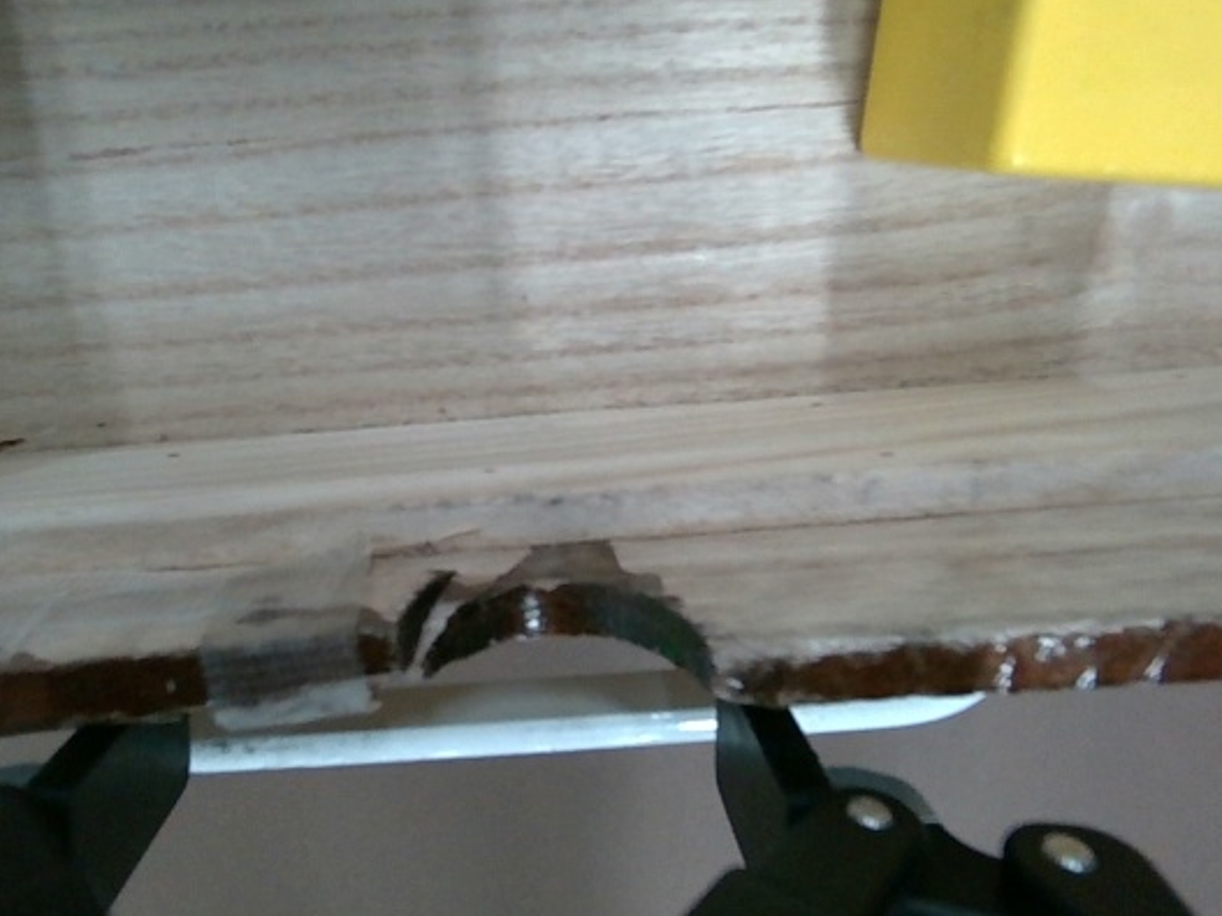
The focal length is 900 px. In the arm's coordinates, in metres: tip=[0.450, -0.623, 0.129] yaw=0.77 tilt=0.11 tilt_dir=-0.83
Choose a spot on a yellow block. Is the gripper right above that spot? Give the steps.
Yellow block: at (1063, 17)
Spot straight below the gripper: (461, 642)
Error right in the image ≈ 0.082 m
Error up in the image ≈ 0.114 m
Image right, in the arm's axes = (cos(yaw), sin(yaw)) = (cos(0.77), sin(0.77)) = (0.718, 0.696)
Image up, in the arm's axes = (-sin(yaw), cos(yaw)) = (-0.696, 0.718)
Move = error right × image right + error up × image up = 0.082 × (0.718, 0.696) + 0.114 × (-0.696, 0.718) = (-0.020, 0.139) m
New position = tip + move = (0.450, -0.623) + (-0.020, 0.139) = (0.430, -0.484) m
Length of the move = √((-0.020)² + 0.139²) = 0.140 m
Lined up (within 0.02 m)? 0.140 ≥ 0.02, so no
